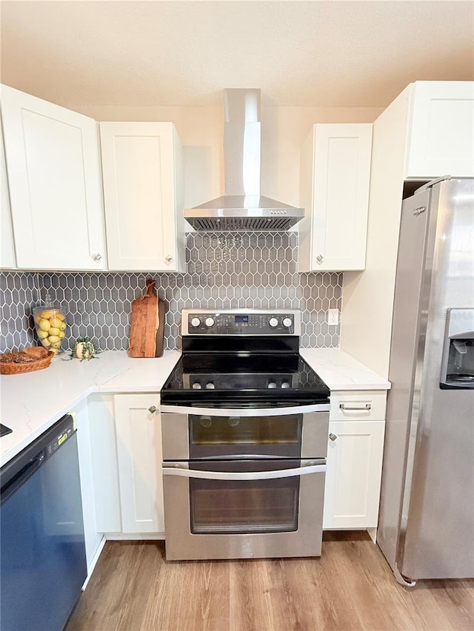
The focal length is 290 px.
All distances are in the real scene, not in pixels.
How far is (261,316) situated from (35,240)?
1277mm

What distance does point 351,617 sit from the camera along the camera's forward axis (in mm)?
1217

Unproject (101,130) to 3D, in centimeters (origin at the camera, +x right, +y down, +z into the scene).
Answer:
(-71, -96, 149)

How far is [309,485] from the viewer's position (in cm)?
137

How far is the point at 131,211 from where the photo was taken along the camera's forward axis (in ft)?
5.12

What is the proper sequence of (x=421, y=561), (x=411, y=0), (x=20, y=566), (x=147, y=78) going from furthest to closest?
(x=147, y=78)
(x=421, y=561)
(x=411, y=0)
(x=20, y=566)

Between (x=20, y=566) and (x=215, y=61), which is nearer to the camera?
(x=20, y=566)

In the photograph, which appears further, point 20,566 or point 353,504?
point 353,504

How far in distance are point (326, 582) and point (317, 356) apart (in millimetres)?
1113

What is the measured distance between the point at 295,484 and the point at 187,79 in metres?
2.15

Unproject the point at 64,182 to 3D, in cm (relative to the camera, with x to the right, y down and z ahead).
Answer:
(-86, -66, 143)

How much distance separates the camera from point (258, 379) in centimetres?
144

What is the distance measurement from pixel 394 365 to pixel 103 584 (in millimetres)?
1716

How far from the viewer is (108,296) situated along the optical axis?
1.93 metres

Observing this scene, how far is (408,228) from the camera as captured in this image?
4.14ft

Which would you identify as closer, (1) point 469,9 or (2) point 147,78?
(1) point 469,9

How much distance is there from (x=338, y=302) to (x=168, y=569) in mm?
1804

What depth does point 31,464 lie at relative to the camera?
912 millimetres

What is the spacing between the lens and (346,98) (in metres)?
1.72

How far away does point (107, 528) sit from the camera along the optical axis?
1451mm

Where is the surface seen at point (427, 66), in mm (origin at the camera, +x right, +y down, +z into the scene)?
(968, -1264, 1456)

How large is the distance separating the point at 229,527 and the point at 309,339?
1.20 meters

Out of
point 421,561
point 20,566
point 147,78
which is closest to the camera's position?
point 20,566
